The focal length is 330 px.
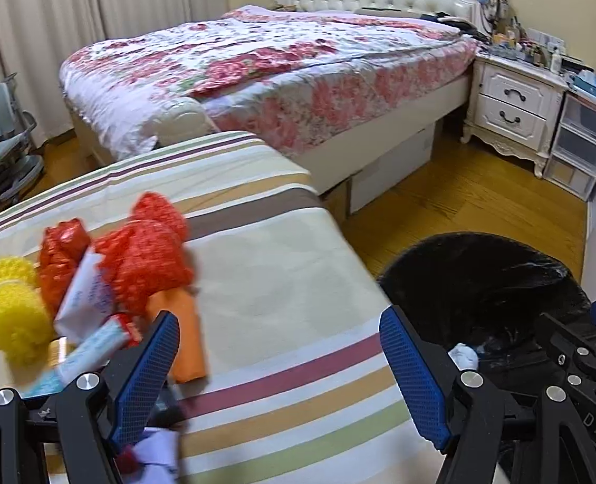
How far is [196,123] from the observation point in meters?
0.481

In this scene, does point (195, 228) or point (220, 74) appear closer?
point (195, 228)

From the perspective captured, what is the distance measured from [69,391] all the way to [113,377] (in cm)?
1.4

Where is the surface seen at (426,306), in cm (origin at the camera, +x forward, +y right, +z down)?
(34.5, 14.7, 7.3)

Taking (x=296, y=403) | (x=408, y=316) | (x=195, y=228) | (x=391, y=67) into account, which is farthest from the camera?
(x=391, y=67)

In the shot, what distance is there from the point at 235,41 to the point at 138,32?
192.0 cm

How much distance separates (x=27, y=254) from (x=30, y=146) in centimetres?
261.0

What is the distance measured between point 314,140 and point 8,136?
7.415ft

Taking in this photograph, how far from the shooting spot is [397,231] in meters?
1.150

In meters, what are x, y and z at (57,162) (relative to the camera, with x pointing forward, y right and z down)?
(1.817, -1.731, -0.571)

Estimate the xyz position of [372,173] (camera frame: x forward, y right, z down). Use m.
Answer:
(1.169, 0.280, -0.253)

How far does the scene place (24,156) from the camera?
1710 millimetres

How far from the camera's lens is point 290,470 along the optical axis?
0.400 feet

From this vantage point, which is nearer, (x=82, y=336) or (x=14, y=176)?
(x=82, y=336)

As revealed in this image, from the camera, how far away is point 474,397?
6.7 centimetres

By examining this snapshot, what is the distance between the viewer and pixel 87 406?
0.194 feet

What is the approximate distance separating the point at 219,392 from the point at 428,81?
128.4cm

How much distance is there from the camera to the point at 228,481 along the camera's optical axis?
11.6 centimetres

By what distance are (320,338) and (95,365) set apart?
0.122m

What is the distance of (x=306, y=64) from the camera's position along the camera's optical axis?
701 mm

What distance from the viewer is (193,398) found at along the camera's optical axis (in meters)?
0.148

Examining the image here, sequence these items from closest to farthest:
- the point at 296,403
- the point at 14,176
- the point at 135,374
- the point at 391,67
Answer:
the point at 135,374 → the point at 296,403 → the point at 391,67 → the point at 14,176

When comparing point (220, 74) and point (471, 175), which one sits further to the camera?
point (471, 175)
